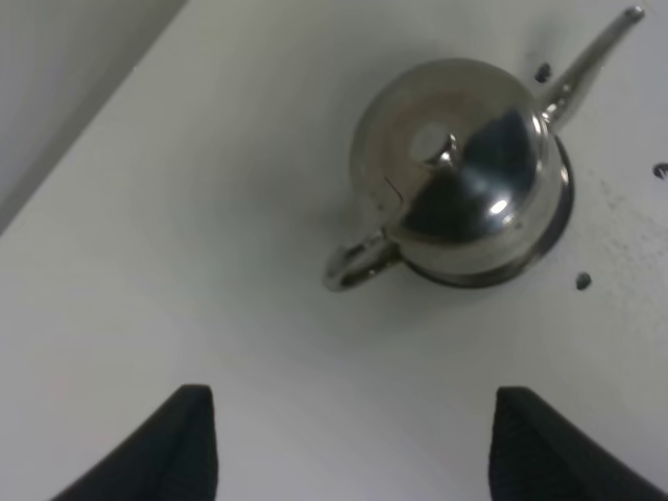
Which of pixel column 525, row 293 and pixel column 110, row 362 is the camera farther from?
pixel column 110, row 362

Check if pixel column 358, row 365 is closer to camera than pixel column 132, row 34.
Yes.

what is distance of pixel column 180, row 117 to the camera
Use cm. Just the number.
38.5

